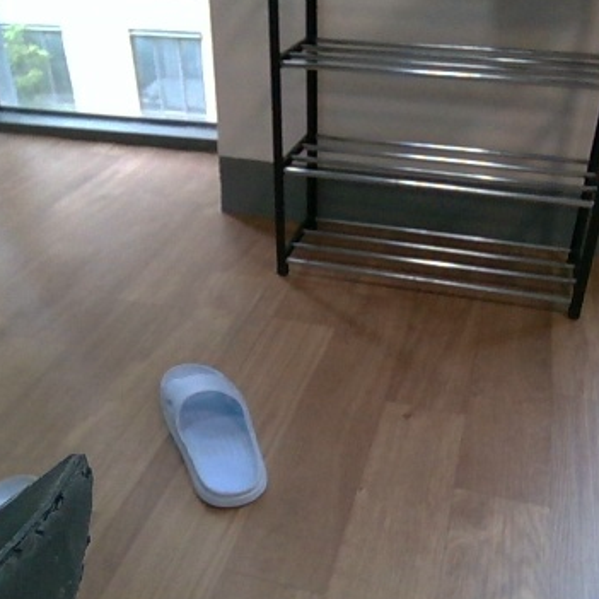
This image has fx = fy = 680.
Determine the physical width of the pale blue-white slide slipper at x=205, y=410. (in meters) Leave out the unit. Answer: 0.095
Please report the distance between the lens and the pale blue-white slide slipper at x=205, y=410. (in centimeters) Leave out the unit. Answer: 88.4
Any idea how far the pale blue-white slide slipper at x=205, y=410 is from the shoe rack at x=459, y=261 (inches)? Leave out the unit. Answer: 24.1
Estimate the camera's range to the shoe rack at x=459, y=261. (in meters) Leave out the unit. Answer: 1.273
